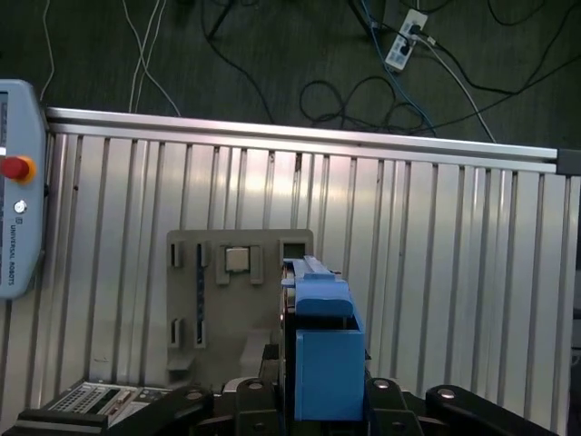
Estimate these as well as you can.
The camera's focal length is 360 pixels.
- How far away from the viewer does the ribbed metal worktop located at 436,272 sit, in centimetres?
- I'd say 52.1 cm.
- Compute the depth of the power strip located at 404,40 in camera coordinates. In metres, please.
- Depth: 1.361 m.
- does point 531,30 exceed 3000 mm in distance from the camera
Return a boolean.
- false
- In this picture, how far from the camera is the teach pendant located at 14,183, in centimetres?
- The camera is 47.9 cm from the teach pendant located at 14,183.
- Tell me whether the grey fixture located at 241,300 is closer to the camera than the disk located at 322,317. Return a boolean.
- false
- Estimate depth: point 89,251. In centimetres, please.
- Depth: 51.7 cm.
